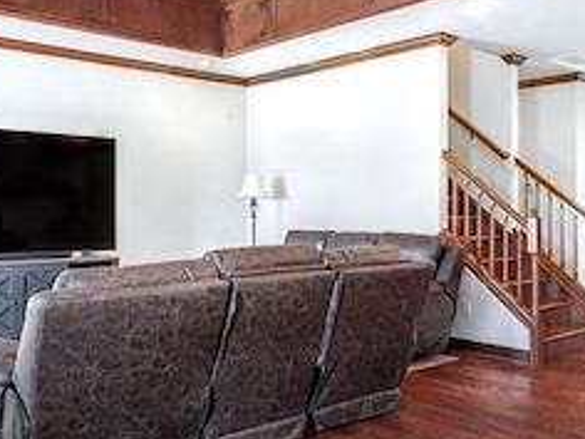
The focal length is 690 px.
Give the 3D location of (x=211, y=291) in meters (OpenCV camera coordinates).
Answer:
(-0.31, 0.29, 2.84)

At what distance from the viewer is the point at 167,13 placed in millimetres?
6603

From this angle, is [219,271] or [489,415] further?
[489,415]

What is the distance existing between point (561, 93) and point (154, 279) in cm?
646

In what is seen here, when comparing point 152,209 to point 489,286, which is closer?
point 489,286

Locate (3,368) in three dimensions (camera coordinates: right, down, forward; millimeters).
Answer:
(-1071, 561, 2721)

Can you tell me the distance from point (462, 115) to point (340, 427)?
3.99 meters

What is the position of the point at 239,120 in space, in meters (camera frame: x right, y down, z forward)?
(-0.58, -1.16, 8.13)

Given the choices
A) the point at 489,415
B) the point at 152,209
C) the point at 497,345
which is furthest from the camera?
the point at 152,209

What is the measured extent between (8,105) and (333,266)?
14.3 feet

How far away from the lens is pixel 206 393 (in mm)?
3068

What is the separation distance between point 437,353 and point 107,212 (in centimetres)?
337

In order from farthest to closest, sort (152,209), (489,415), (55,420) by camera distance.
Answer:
(152,209) > (489,415) > (55,420)

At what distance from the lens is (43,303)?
98.3 inches

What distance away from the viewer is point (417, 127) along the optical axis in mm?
6233

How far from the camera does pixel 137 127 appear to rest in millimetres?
7258

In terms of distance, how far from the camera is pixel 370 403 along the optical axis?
151 inches

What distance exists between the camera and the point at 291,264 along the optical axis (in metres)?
3.19

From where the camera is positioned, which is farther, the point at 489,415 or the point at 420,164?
the point at 420,164

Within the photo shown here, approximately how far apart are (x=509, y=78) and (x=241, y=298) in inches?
193

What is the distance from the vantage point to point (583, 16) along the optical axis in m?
5.30

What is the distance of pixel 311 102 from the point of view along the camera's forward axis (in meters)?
7.37

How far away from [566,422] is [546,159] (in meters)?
4.87
